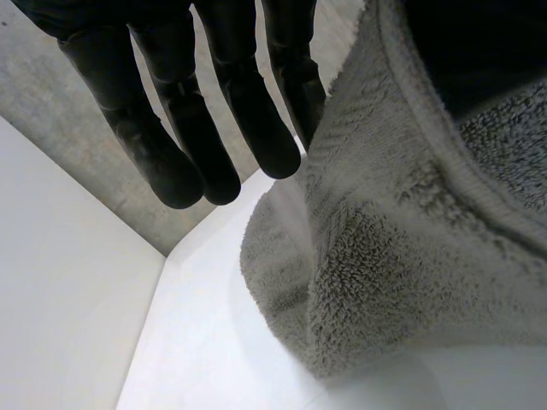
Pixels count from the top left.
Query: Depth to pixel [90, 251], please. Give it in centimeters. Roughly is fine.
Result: 53 cm
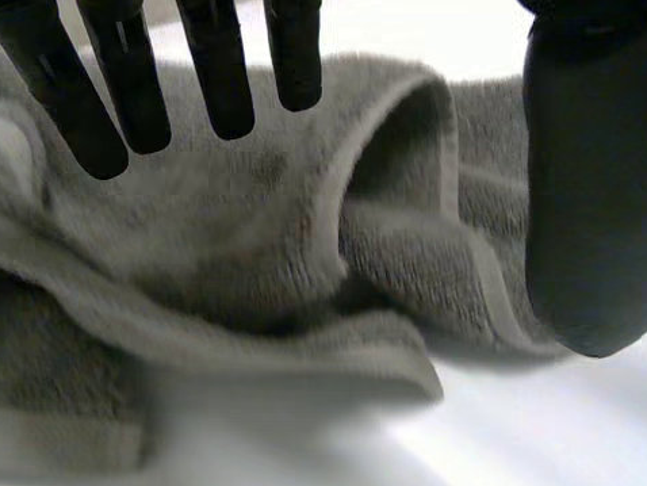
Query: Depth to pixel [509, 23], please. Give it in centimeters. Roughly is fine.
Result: 58 cm
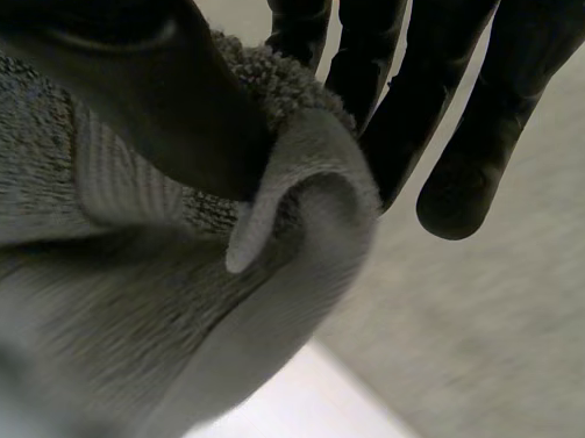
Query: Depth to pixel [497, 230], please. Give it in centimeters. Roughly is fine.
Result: 64 cm
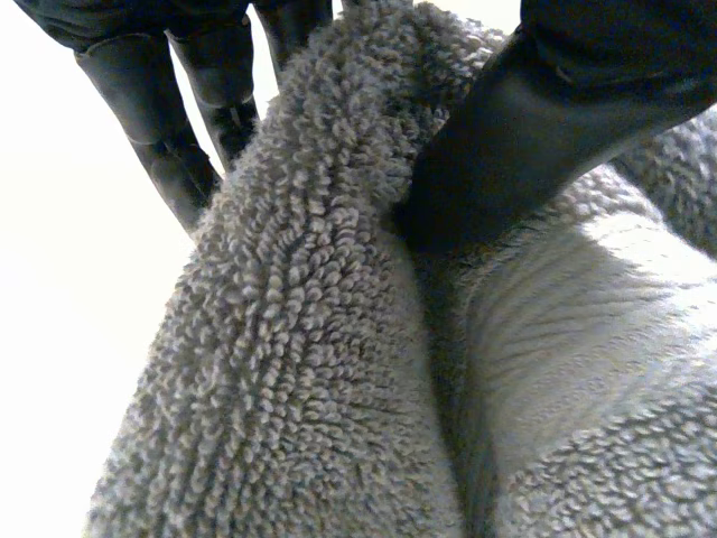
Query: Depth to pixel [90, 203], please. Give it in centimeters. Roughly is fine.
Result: 61 cm
